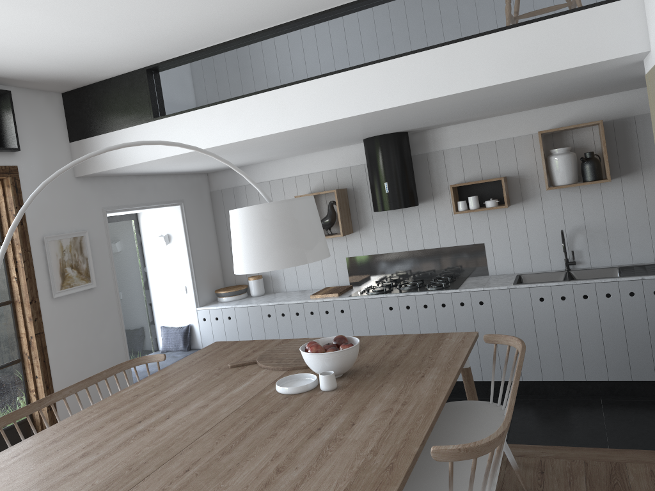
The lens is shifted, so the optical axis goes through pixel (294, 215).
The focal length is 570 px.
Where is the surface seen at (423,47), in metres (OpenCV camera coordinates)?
(0.77, -1.01, 3.42)

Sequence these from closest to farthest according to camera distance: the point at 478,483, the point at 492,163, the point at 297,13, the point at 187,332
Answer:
the point at 478,483 → the point at 297,13 → the point at 492,163 → the point at 187,332

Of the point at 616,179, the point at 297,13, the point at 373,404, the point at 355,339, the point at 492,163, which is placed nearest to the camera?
the point at 373,404

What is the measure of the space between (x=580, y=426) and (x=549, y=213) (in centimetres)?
178

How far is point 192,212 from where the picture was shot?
5.99m

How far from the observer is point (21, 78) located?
13.3ft

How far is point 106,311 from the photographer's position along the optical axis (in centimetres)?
474

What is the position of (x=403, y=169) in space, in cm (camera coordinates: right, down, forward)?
(96, -40, 502)

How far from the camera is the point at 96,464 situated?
2.26 m

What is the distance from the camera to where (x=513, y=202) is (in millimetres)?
4974

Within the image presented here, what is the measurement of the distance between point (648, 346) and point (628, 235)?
94 cm

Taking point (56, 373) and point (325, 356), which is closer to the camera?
point (325, 356)

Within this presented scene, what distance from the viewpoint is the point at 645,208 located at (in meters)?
4.55

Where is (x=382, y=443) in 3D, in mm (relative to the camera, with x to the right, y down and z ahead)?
(322, 830, 2055)

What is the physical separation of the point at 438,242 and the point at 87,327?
3166 mm

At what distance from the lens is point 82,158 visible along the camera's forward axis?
228cm

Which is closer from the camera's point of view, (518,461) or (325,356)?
(325,356)

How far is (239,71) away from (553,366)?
330 cm

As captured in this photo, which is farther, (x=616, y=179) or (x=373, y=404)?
(x=616, y=179)

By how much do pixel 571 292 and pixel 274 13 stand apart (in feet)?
9.90

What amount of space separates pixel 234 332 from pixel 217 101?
8.53 ft

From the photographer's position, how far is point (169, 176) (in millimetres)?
5718

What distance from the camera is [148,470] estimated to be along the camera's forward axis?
2.13 metres
